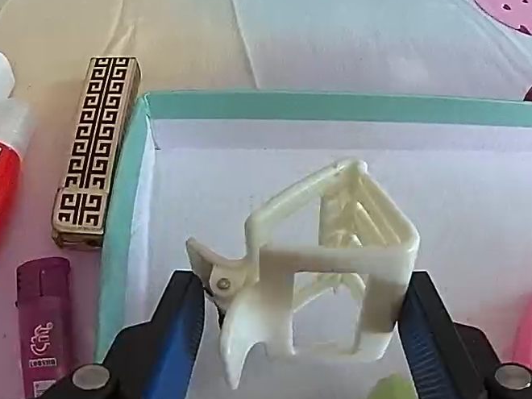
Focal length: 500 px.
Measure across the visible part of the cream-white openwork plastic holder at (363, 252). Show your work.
Real size ~ 4.7 cm
Edge pixels: (217, 304), (418, 241)
Size in pixels = sqrt((418 - 217)**2 + (304 - 241)**2) = 211 px
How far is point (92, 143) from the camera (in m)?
0.17
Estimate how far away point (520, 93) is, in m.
0.24
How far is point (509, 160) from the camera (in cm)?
20.4
